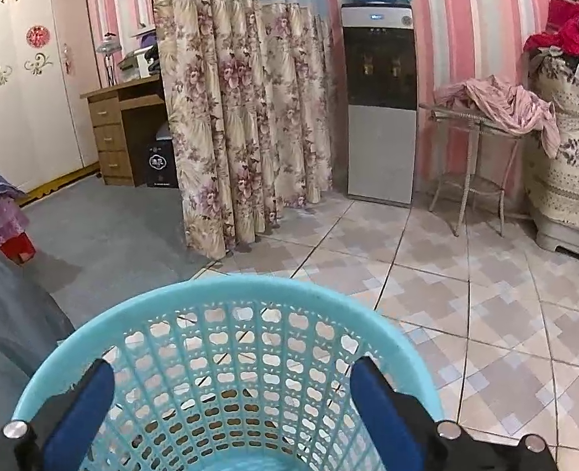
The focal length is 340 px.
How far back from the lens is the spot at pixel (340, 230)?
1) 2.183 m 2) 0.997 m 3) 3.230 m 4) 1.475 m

4

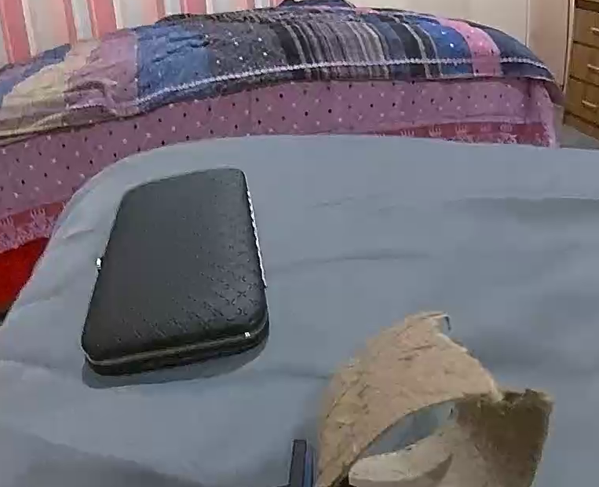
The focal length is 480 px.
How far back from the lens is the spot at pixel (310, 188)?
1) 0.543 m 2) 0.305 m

2

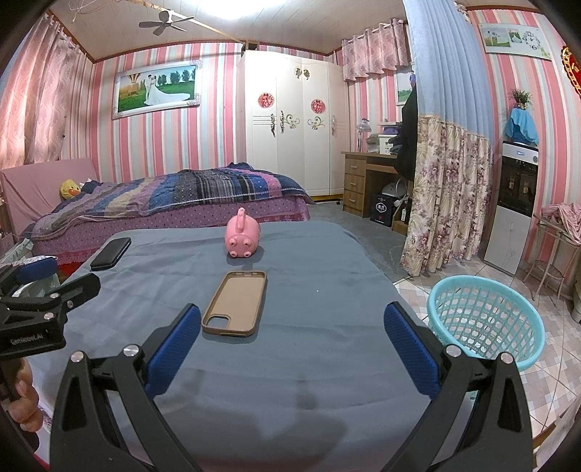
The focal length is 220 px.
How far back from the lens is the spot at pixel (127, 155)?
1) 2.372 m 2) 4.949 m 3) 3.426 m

1

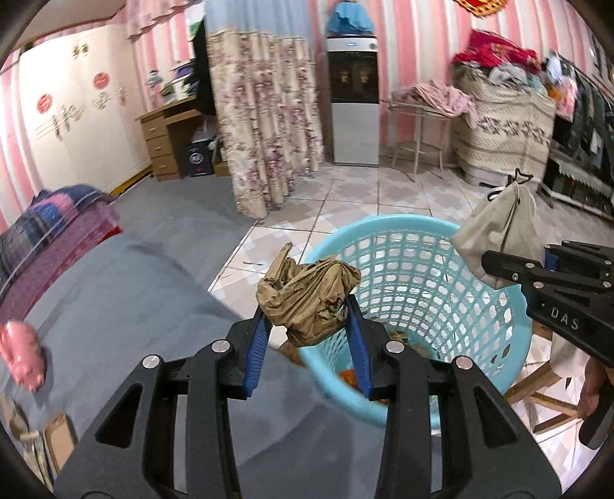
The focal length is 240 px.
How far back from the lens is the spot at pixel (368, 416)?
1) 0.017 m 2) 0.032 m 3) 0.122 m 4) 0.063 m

3

